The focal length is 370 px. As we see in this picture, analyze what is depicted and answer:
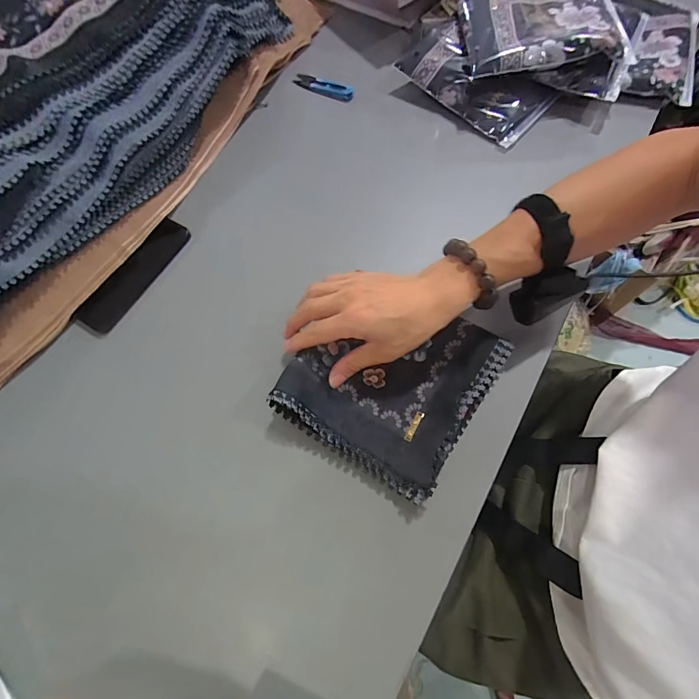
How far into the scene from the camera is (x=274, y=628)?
1.119ft

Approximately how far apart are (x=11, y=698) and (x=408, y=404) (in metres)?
0.413

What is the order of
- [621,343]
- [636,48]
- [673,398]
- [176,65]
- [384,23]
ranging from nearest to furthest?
[673,398]
[176,65]
[636,48]
[384,23]
[621,343]

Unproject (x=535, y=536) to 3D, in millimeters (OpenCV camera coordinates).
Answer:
(205, 206, 411)

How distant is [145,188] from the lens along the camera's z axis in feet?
1.567

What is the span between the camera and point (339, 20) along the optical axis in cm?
61.0

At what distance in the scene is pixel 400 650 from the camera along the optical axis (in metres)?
0.332

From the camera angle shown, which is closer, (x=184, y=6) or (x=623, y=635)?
(x=623, y=635)

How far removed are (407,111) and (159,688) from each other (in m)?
0.706

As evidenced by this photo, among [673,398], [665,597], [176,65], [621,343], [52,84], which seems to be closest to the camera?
[665,597]

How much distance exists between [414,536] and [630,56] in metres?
0.685

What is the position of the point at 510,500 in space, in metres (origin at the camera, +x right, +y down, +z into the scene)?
(0.197, 0.185, 0.457)

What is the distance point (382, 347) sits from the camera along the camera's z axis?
34.4 centimetres

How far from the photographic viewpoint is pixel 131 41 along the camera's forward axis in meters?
0.441

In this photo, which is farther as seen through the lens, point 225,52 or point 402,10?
point 402,10

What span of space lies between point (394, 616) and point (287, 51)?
754 millimetres

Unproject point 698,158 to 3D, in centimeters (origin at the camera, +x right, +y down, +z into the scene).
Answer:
(26.7, -14.6, 28.6)

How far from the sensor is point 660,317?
1.124m

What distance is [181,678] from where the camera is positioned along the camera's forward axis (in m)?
0.319

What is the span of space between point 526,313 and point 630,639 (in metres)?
0.258

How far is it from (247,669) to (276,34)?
78.4 centimetres

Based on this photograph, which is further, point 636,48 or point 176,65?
point 636,48

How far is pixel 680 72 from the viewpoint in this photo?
0.495 m
